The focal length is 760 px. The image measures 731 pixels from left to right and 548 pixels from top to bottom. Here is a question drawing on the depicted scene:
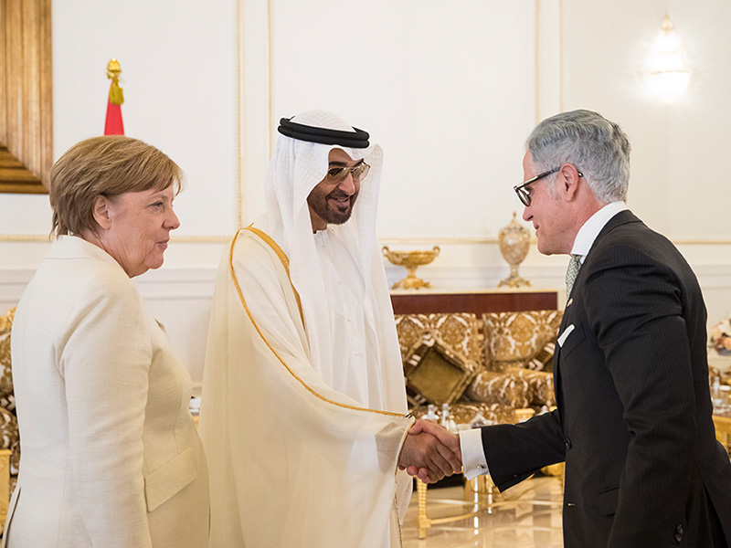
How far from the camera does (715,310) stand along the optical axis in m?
7.75

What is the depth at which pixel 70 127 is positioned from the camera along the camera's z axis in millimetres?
5734

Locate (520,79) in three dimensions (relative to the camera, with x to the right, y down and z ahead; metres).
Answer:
(1.45, -1.83, 7.14)

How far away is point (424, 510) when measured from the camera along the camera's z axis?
4.62m

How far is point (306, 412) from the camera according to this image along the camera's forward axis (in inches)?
88.0

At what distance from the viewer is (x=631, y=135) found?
24.6 ft

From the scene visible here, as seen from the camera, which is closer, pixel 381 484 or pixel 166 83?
pixel 381 484

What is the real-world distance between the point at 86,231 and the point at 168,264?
4.30 meters

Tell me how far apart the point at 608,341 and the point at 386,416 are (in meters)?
0.87

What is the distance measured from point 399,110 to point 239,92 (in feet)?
4.76

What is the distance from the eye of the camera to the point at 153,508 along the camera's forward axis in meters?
1.71

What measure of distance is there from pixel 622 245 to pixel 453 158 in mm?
5425

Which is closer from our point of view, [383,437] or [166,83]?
[383,437]

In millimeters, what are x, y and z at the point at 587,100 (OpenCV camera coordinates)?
(2135, -1668, 7352)

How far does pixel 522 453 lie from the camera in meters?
2.22

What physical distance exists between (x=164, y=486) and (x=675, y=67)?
7.37 m

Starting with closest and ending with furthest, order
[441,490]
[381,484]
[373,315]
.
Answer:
1. [381,484]
2. [373,315]
3. [441,490]

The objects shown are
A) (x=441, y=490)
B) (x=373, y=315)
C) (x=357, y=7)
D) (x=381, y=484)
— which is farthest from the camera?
(x=357, y=7)

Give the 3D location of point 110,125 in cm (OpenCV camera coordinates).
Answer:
(-162, -94, 484)

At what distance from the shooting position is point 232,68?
6164 mm

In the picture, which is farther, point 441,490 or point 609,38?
point 609,38

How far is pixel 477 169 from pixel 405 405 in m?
4.50

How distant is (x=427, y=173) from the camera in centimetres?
685
